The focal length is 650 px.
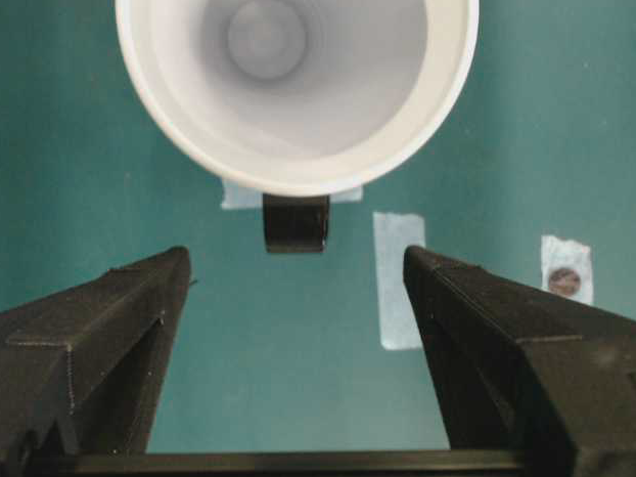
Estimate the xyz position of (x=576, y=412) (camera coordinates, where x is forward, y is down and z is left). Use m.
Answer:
(0.077, 0.020, -0.030)

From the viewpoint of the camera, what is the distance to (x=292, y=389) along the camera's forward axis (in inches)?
9.41

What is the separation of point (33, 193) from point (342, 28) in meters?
0.128

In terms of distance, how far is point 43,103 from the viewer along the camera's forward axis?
23.2cm

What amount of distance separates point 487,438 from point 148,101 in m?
0.094

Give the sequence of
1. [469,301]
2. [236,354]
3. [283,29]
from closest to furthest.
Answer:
[469,301] < [283,29] < [236,354]

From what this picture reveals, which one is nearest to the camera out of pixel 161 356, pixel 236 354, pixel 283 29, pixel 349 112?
pixel 161 356

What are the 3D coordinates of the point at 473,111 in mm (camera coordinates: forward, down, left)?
(225, -44, -54)

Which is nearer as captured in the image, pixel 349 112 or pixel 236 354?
pixel 349 112

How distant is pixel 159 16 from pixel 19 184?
0.116 metres

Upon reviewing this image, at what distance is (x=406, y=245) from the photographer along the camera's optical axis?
0.231 m

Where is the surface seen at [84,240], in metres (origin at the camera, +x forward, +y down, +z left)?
(0.237, 0.001, 0.085)

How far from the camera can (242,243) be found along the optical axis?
0.234 metres

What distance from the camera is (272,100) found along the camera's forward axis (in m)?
0.198

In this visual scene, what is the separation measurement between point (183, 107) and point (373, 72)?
5.5 centimetres

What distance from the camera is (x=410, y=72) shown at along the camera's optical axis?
0.161 m

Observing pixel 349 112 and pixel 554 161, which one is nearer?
pixel 349 112

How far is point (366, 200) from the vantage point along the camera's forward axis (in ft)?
0.754

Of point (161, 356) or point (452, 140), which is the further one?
point (452, 140)

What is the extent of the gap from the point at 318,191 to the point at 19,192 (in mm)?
139

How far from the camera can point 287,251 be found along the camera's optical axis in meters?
0.171

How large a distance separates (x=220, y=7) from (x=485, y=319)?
143 millimetres

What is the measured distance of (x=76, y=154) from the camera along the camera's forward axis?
0.233m
